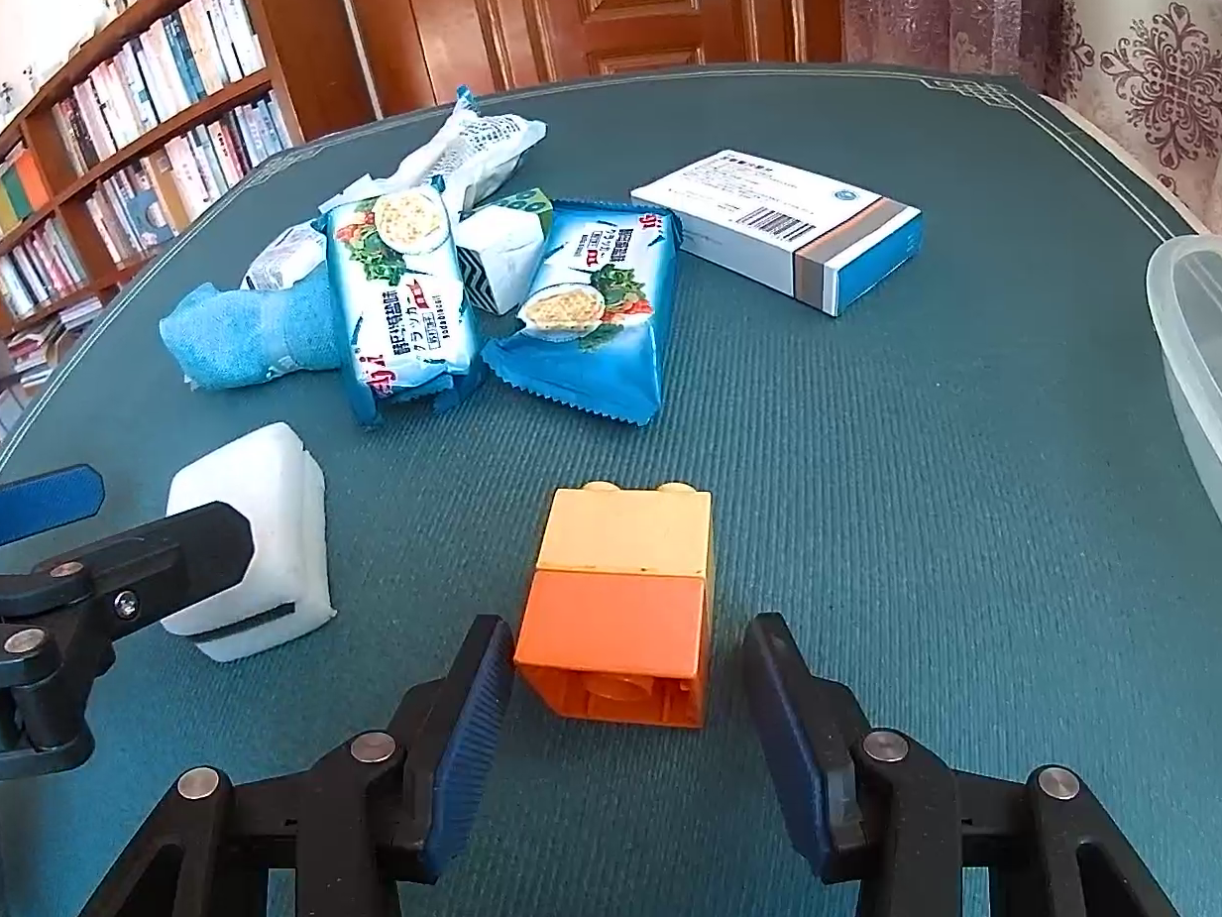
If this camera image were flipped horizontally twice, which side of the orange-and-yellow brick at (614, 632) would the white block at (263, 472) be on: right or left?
left
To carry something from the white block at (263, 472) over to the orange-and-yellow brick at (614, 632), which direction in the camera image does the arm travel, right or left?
right
